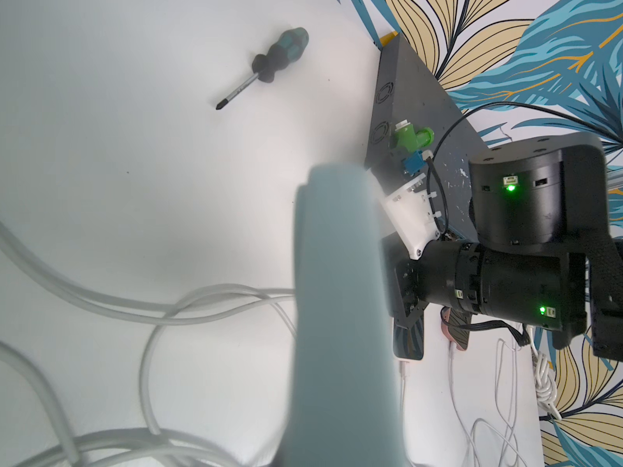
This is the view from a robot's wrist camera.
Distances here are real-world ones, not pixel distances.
[INFO] dist the spot at column 183, row 22 to the spot at column 249, row 432: 35.8 cm
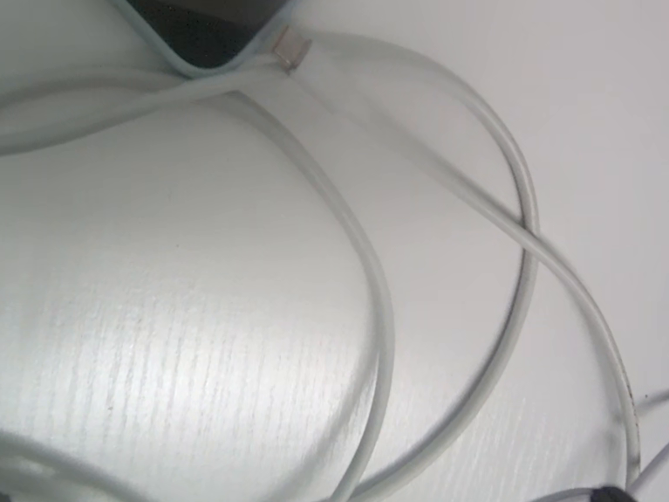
[INFO] dist the spot at column 50, row 161 to the spot at column 407, row 16: 10.8 cm
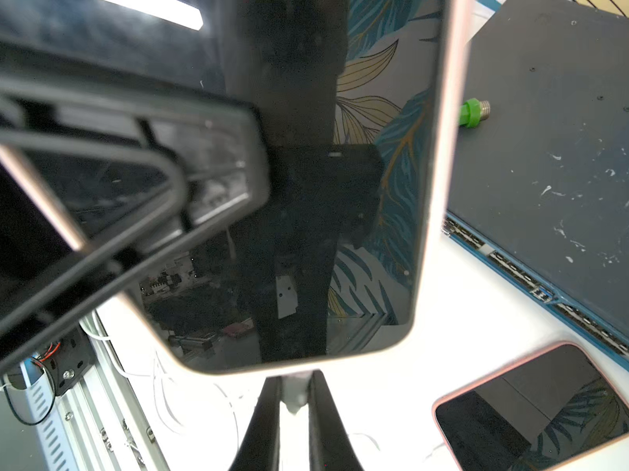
[INFO] dist the spot at column 133, row 375 to the spot at column 512, row 413: 44.4 cm
